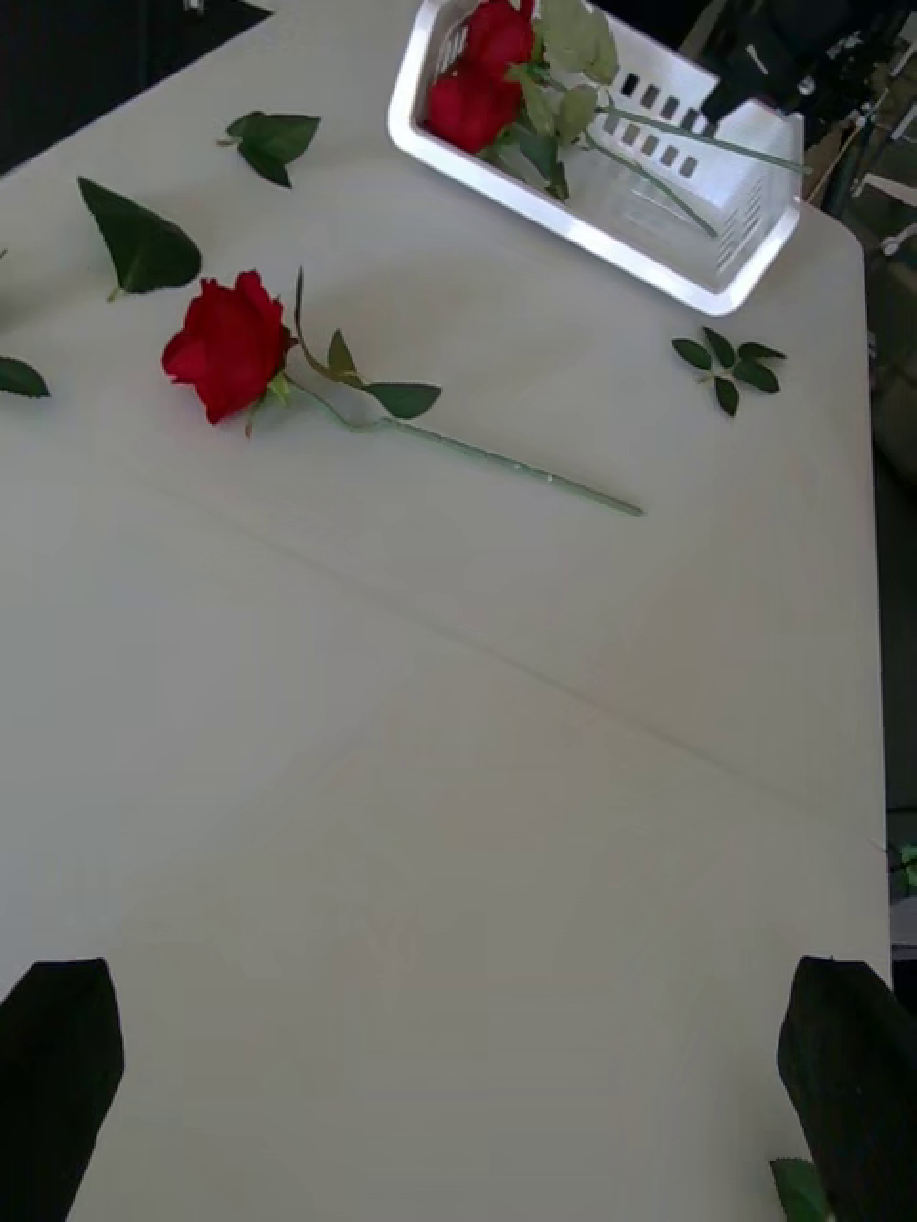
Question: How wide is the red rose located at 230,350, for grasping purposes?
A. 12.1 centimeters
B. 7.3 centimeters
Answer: B.

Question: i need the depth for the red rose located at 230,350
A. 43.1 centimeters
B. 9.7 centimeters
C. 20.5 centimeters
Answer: A.

